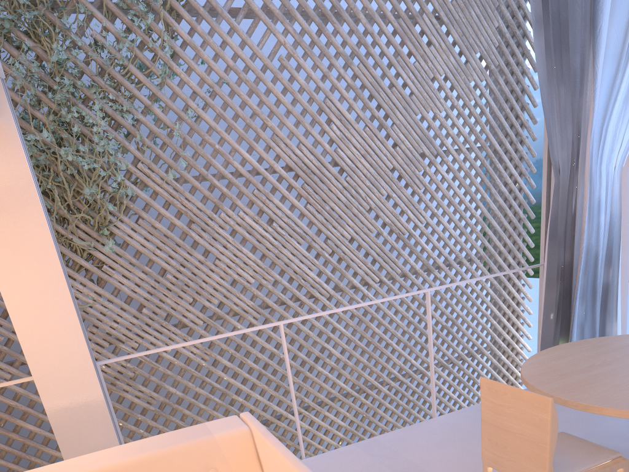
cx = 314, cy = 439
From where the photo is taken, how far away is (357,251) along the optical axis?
3430 millimetres

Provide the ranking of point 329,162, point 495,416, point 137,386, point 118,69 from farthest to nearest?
point 118,69 > point 329,162 > point 137,386 > point 495,416

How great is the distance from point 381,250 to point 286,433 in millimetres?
1447

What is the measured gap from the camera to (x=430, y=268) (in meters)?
3.78

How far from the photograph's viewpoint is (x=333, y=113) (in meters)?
3.10

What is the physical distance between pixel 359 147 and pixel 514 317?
2.01 meters

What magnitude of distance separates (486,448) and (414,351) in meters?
2.90

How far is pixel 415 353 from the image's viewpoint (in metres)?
3.93

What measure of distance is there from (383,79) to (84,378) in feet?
10.0

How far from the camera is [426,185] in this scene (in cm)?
355

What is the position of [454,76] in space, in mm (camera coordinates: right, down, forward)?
(953, -2461, 3430)

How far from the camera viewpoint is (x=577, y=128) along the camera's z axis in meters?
1.71

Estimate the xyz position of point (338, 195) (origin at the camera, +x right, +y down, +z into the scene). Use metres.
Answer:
(0.15, -1.57, 3.25)

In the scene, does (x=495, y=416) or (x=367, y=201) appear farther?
(x=367, y=201)

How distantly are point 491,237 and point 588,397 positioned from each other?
133 inches

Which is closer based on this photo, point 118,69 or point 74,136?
point 74,136

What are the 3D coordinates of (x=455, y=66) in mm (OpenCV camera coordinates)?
(951, -2512, 3409)

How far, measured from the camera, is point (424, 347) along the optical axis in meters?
3.96

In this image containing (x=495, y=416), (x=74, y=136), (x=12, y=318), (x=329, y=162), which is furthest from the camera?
(x=329, y=162)

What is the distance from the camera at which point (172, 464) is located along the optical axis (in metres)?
1.12

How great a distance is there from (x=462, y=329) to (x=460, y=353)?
194mm

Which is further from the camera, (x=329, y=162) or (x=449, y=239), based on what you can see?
(x=449, y=239)

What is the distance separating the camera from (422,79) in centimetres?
331
